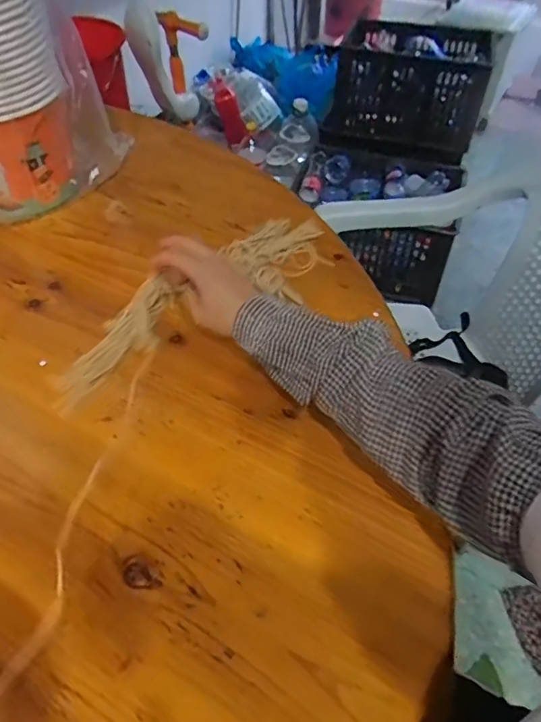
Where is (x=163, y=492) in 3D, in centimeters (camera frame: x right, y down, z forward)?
(-8.7, 10.8, 41.9)

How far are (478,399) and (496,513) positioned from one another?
8.3cm

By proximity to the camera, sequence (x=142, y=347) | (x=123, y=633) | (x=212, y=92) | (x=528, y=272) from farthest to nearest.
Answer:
(x=212, y=92) > (x=528, y=272) > (x=142, y=347) > (x=123, y=633)

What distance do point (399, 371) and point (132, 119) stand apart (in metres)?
0.68

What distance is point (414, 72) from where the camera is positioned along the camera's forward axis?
4.574 ft

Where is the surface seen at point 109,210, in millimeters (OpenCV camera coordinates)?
(-209, -195, 667)

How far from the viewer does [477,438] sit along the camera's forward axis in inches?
13.78

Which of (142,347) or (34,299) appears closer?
(142,347)

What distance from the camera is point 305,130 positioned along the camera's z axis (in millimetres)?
1615

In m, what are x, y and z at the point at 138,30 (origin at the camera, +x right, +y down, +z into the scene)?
(-0.329, -0.824, 1.281)

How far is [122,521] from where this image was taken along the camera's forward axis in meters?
0.40

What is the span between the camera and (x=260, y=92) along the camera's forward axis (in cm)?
194.3

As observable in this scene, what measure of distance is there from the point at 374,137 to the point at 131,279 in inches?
50.68

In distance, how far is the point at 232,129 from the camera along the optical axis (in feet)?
6.33

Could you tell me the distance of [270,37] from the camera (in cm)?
229.0

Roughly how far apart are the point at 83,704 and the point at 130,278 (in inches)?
15.58

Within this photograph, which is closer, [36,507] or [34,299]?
[36,507]

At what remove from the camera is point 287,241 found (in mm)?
609

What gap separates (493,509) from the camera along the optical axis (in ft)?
1.06

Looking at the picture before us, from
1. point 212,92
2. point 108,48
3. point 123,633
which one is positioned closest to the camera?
point 123,633

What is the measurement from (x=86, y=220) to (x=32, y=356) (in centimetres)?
22.7

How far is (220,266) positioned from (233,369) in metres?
0.10

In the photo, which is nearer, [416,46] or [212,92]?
[416,46]
